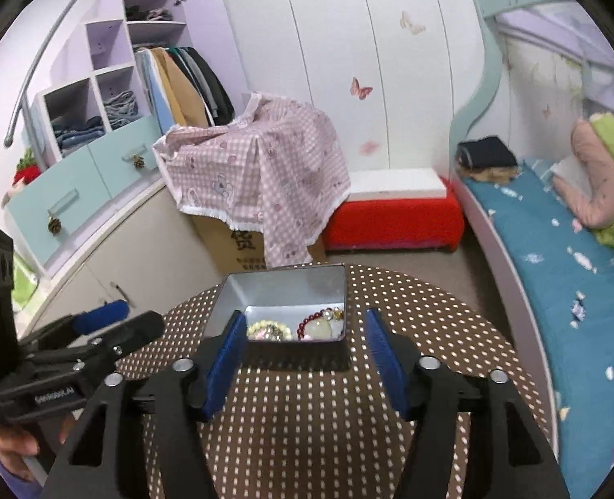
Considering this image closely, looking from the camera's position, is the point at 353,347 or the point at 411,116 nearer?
the point at 353,347

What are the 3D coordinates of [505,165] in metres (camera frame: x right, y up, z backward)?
(1.014, 0.434, -0.923)

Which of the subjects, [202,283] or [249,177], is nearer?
[249,177]

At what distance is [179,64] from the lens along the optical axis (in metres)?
0.855

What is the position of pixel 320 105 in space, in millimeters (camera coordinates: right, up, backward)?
(79, 818, -1249)

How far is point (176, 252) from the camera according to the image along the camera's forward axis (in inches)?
36.48

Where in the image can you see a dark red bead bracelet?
[308, 324]

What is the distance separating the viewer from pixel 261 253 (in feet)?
3.360

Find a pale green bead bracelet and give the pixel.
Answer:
[267,329]

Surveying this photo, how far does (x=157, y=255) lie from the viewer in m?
0.827

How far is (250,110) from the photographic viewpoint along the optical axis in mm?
1180

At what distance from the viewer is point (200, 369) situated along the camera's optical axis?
74mm

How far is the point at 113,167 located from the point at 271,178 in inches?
24.59

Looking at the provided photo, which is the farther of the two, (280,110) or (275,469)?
(280,110)

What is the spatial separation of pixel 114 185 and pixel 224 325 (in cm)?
84.0

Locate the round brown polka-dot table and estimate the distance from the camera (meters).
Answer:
(308, 423), 0.198 meters

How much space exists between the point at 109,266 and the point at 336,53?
141.9 cm

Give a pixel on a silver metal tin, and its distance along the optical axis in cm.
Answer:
(284,287), 29.8 cm

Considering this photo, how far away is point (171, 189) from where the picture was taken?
33.43 inches

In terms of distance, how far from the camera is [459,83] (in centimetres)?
95.1

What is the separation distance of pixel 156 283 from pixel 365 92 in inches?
54.01
